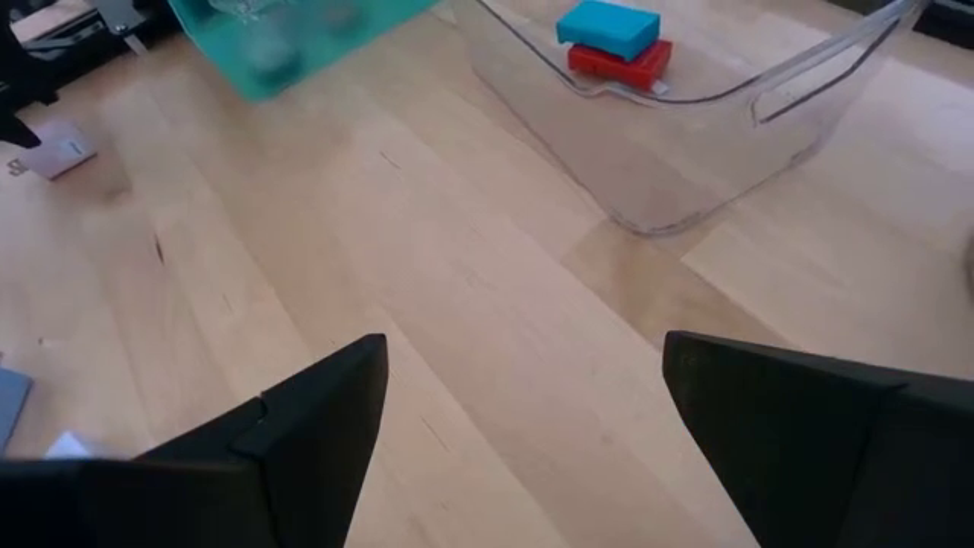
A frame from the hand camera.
[INFO] offset from gripper axis to the teal block at (611, 25) (inches): right by 2.9, up by 3.7
[INFO] tool-frame planar fingertip move to the red block at (620, 64) (inches): right by 3.1, up by 2.7
[INFO] approach-axis distance from fingertips to the teal block at (611, 25) (inches): 10.5
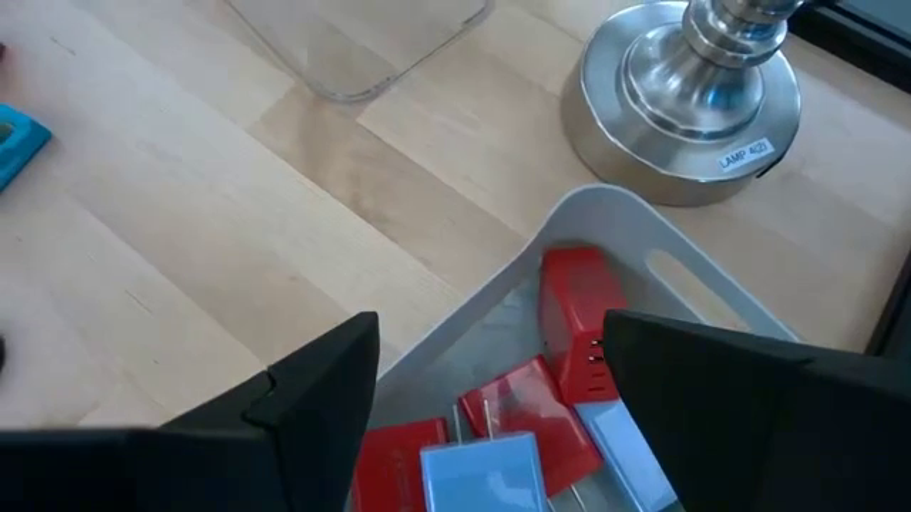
[INFO] offset from gripper axis to the grey tray at (598, 214) (inches): right by 2.0, up by 0.1
[INFO] approach-axis distance from fingertips to the grey tray at (598, 214) (inches): 3.7
